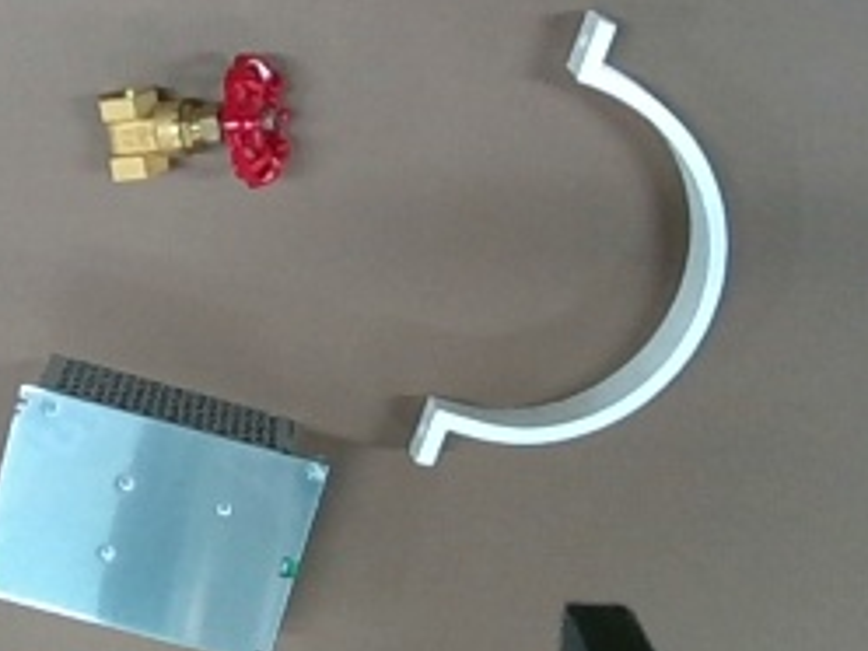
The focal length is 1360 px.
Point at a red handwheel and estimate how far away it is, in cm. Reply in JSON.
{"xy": [253, 117], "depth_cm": 51.7}
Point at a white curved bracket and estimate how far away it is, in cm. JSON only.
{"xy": [526, 428], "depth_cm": 56.4}
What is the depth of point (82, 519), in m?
0.56
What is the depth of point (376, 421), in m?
0.59
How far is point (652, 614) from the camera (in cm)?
60.6
